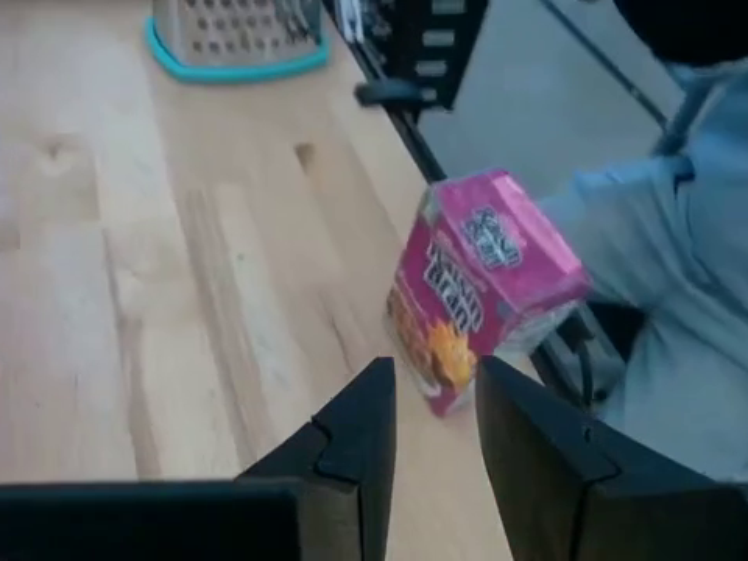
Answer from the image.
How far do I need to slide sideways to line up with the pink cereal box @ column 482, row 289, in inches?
Right by 1.1 inches.
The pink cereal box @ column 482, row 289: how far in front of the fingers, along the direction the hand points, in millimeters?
93 millimeters.
